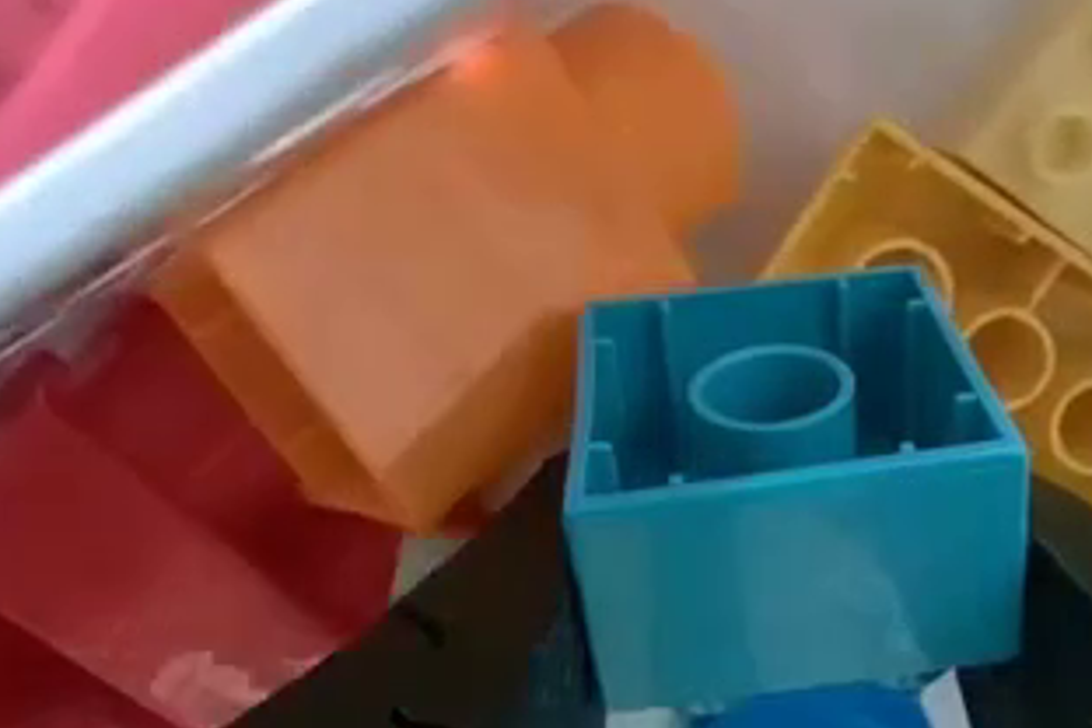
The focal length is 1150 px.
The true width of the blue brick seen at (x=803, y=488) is 3.3 cm.
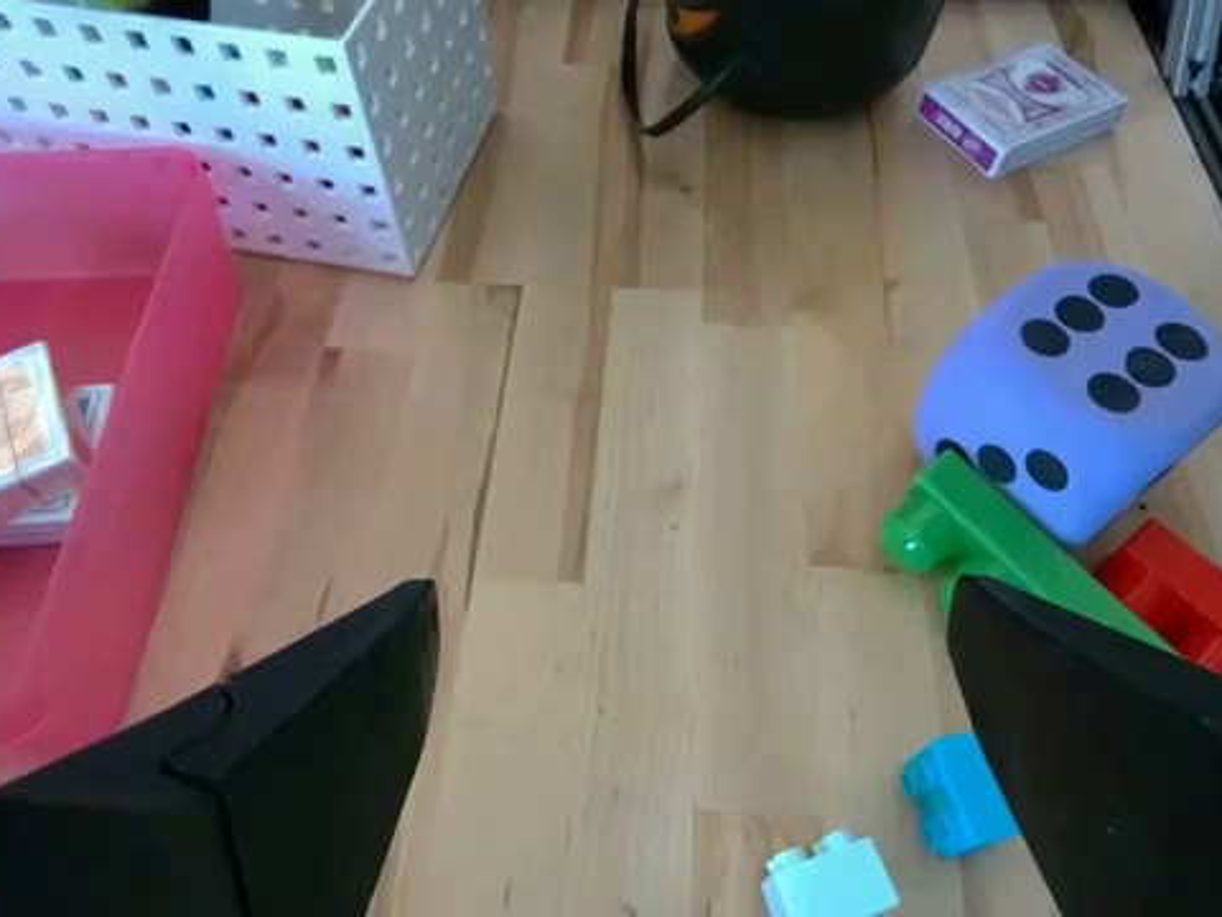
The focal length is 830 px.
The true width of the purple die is 9.1 cm.
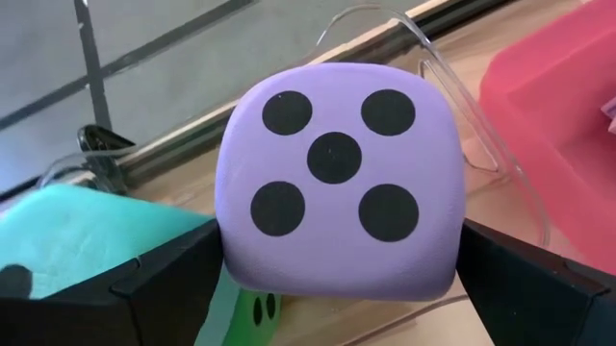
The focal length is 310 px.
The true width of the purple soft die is 7.6 cm.
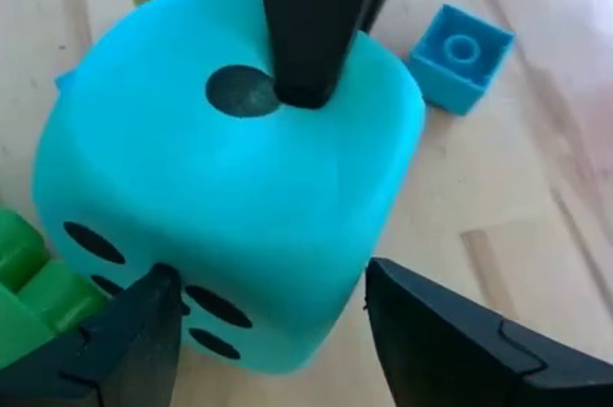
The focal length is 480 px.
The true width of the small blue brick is 3.2 cm.
